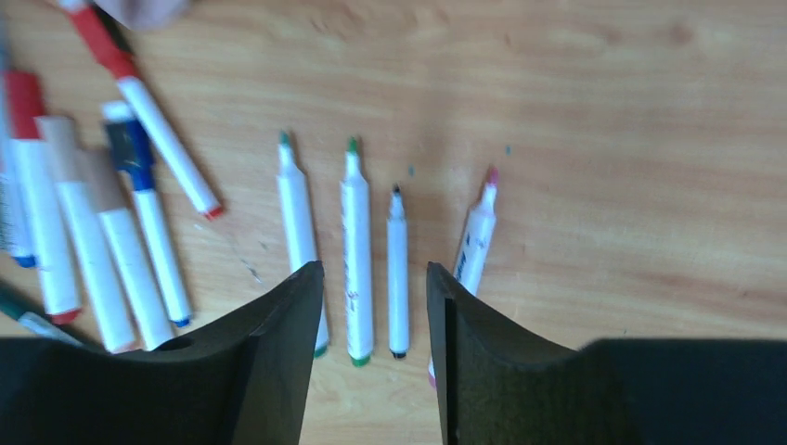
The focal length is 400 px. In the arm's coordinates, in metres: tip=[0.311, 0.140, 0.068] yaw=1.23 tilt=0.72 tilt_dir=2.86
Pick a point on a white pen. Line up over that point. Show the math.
White pen: at (397, 222)
Going straight down, the gripper lands at: (383, 245)
Gap right in the picture ≈ 0.007 m
Gap up in the picture ≈ 0.012 m
Picture right, in the arm's axes = (cos(yaw), sin(yaw)) = (cos(1.23), sin(1.23)) = (0.334, 0.942)
Picture up, in the arm's axes = (-sin(yaw), cos(yaw)) = (-0.942, 0.334)
Move = gap right * picture right + gap up * picture up = 0.007 * (0.334, 0.942) + 0.012 * (-0.942, 0.334) = (-0.009, 0.011) m
New position = tip + move = (0.311, 0.140) + (-0.009, 0.011) = (0.302, 0.151) m
Length of the move = sqrt((-0.009)^2 + 0.011^2) = 0.014 m
Lined up before moving (within 0.02 m)? 0.014 < 0.02, so yes
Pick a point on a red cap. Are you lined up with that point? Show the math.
Red cap: at (23, 87)
Going straight down, the gripper lands at: (383, 245)
Gap right in the picture ≈ -0.164 m
Gap up in the picture ≈ 0.073 m
Picture right, in the arm's axes = (cos(yaw), sin(yaw)) = (cos(1.23), sin(1.23)) = (0.334, 0.942)
Picture up, in the arm's axes = (-sin(yaw), cos(yaw)) = (-0.942, 0.334)
Move = gap right * picture right + gap up * picture up = -0.164 * (0.334, 0.942) + 0.073 * (-0.942, 0.334) = (-0.124, -0.130) m
New position = tip + move = (0.311, 0.140) + (-0.124, -0.130) = (0.187, 0.010) m
Length of the move = sqrt((-0.124)^2 + (-0.130)^2) = 0.180 m
Lined up (within 0.02 m)? 0.180 >= 0.02, so no
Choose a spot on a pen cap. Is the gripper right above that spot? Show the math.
Pen cap: at (56, 125)
Going straight down, the gripper lands at: (383, 245)
Gap right in the picture ≈ -0.152 m
Gap up in the picture ≈ 0.057 m
Picture right, in the arm's axes = (cos(yaw), sin(yaw)) = (cos(1.23), sin(1.23)) = (0.334, 0.942)
Picture up, in the arm's axes = (-sin(yaw), cos(yaw)) = (-0.942, 0.334)
Move = gap right * picture right + gap up * picture up = -0.152 * (0.334, 0.942) + 0.057 * (-0.942, 0.334) = (-0.104, -0.124) m
New position = tip + move = (0.311, 0.140) + (-0.104, -0.124) = (0.207, 0.016) m
Length of the move = sqrt((-0.104)^2 + (-0.124)^2) = 0.162 m
Lined up (within 0.02 m)? 0.162 >= 0.02, so no
